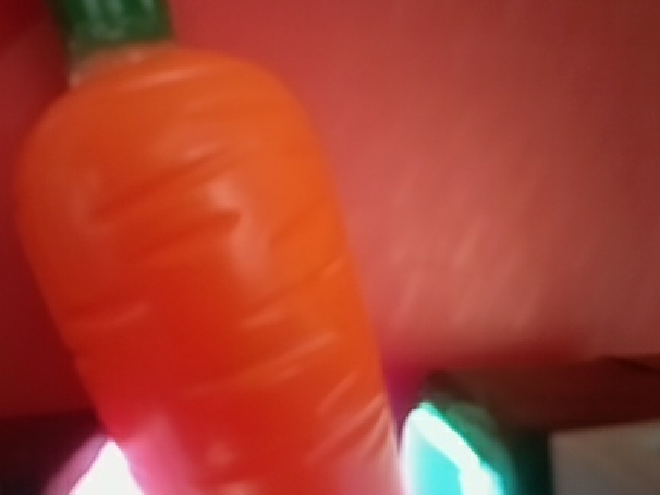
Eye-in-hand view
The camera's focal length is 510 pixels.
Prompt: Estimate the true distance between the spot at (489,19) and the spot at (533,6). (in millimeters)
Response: 7

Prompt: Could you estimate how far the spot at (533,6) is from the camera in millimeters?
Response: 79

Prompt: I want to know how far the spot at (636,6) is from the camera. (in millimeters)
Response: 81

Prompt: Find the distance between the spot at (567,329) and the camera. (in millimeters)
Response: 81

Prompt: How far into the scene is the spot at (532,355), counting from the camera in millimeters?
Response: 81

